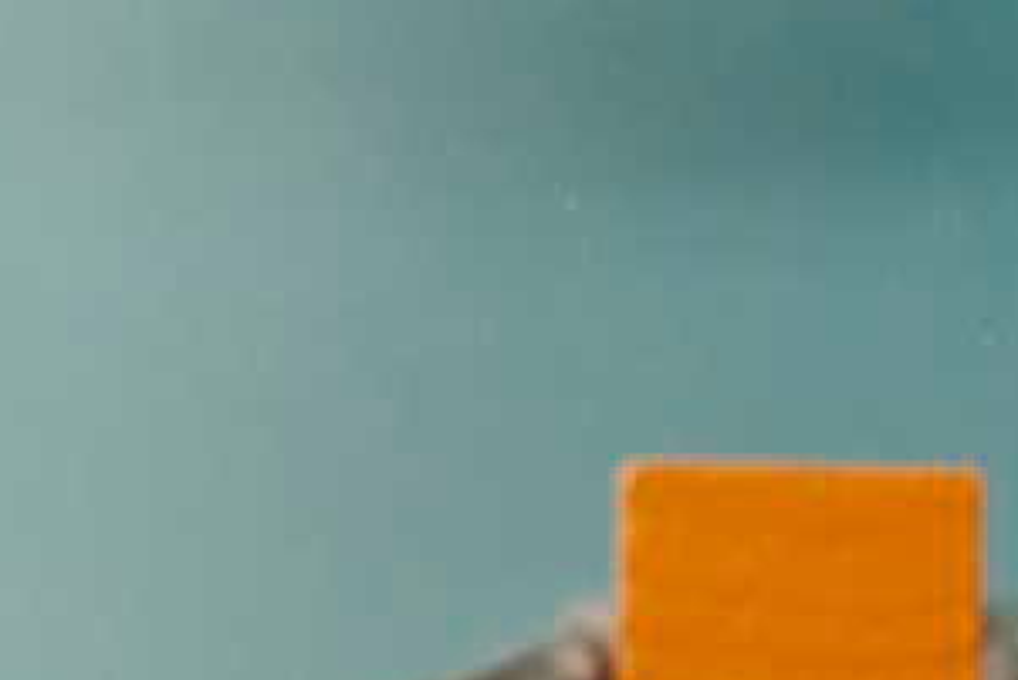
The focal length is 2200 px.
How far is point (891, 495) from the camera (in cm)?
15.0
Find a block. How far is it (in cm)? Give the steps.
Location: (799, 644)
Endpoints: (617, 641), (978, 649)
Size in pixels = sqrt((978 - 617)^2 + (649 - 641)^2) = 361 px
Actual size ≈ 2.5 cm
Depth = focal length * actual size / size in pixels = 2200 * 2.5 / 361 = 15.2 cm
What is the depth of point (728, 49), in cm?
31.8
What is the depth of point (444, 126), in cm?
31.6
